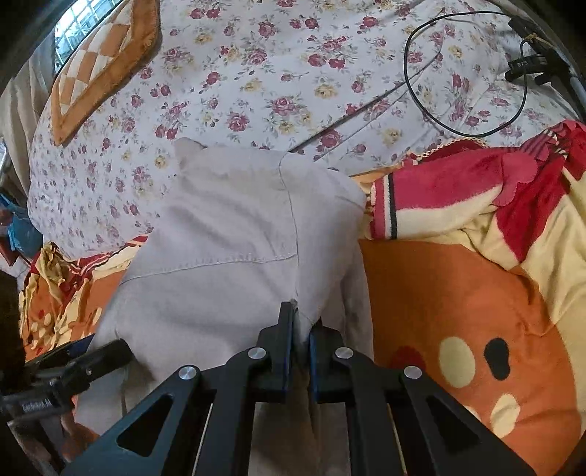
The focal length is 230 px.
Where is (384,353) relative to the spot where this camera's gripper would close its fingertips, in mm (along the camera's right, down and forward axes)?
(57, 33, 3)

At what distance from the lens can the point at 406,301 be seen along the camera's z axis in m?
0.153

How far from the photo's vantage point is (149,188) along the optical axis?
0.295m

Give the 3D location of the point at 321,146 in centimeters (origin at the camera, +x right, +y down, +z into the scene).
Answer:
(2.9, -12.8, 25.5)

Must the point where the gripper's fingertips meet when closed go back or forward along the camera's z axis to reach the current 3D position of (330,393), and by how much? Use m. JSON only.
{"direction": "back", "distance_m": 0.066}

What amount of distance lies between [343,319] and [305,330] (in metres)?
0.033

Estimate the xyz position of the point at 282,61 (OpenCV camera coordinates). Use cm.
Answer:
(-2.1, -25.6, 22.4)

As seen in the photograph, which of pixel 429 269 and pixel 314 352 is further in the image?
pixel 429 269

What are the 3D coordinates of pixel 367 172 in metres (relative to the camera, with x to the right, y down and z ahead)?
(0.088, -0.099, 0.263)

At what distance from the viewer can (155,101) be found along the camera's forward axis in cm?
25.7

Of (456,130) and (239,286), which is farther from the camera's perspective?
(456,130)

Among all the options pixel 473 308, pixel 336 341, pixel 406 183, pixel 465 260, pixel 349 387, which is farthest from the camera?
pixel 406 183

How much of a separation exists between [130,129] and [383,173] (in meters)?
0.420

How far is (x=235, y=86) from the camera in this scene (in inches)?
9.50

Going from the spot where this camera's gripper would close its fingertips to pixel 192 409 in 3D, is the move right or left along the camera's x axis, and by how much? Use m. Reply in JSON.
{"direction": "left", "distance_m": 0.034}

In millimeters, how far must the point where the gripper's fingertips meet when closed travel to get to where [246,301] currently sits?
35

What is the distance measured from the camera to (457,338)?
0.396 ft

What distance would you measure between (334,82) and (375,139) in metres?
0.090

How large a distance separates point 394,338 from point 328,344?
0.253 feet

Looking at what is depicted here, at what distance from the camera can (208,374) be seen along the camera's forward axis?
6.9cm

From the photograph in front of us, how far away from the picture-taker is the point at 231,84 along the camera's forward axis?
0.792 feet

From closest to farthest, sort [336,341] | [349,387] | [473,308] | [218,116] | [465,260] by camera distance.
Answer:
1. [349,387]
2. [336,341]
3. [473,308]
4. [465,260]
5. [218,116]

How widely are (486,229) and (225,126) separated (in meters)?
0.322

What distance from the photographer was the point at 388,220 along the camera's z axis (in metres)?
0.202

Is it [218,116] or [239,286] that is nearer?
[239,286]

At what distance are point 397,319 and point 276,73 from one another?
31.3 centimetres

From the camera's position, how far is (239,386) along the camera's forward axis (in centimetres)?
6.1
